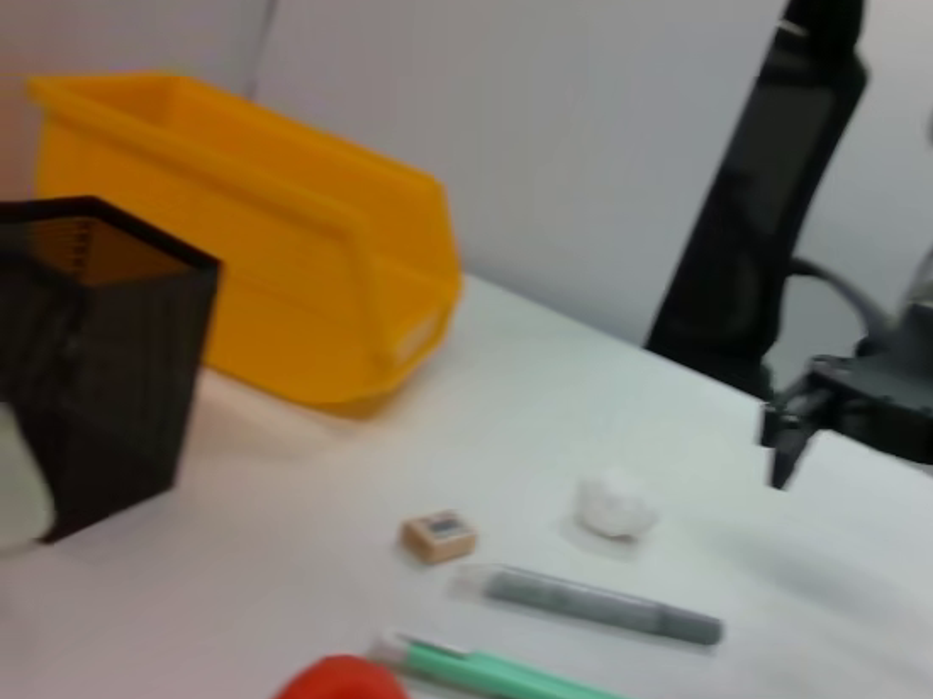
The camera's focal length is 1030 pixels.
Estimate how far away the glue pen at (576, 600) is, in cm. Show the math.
True span ~ 12.7 cm
Edge pixels: (457, 577), (724, 629)
Span in the image = sqrt((724 - 457)**2 + (629 - 577)**2) = 272 px
Distance = focal length * true span / span in the image = 1030 * 12.7 / 272 = 48.1 cm
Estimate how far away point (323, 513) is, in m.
0.477
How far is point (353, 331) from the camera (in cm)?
53.2
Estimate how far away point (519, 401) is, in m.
0.675
